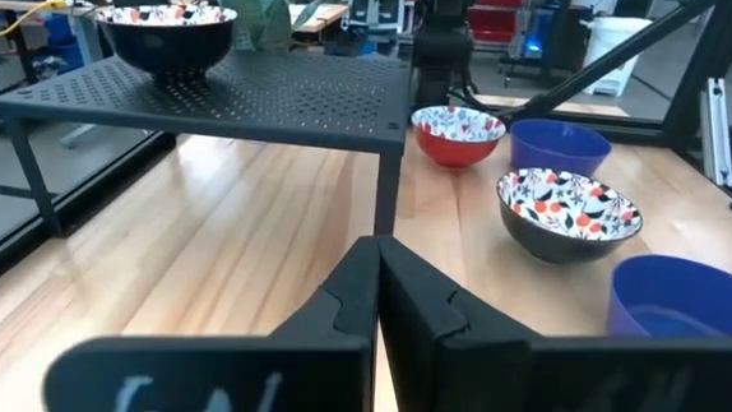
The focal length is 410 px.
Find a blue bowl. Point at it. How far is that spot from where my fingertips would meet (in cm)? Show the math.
Where the fingertips would meet: at (379, 258), depth ≈ 11.0 cm
Blue bowl: at (551, 139), depth ≈ 54.4 cm
Ahead = object depth - fingertip depth = 54.4 - 11.0 = 43.4 cm
Right of the fingertips ≈ 26.8 cm
Down from the fingertips ≈ -8.1 cm
Straight-line distance = sqrt(ahead^2 + right^2 + down^2) = sqrt(43.4^2 + 26.8^2 + (-8.1)^2) = 51.6 cm
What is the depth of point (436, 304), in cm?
6.9
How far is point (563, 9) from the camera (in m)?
3.330
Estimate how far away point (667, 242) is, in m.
0.415
